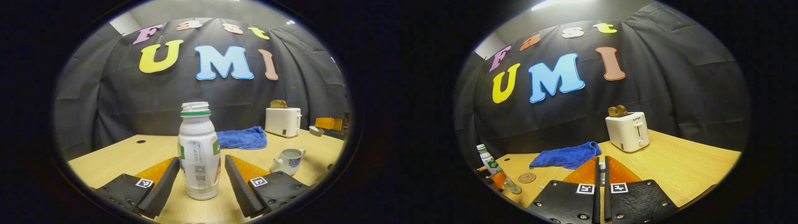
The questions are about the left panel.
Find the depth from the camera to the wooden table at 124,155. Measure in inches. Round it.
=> 11 in
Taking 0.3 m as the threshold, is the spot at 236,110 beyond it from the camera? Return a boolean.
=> true
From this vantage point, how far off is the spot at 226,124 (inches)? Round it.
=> 22 in
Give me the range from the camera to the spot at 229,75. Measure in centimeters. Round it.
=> 55 cm
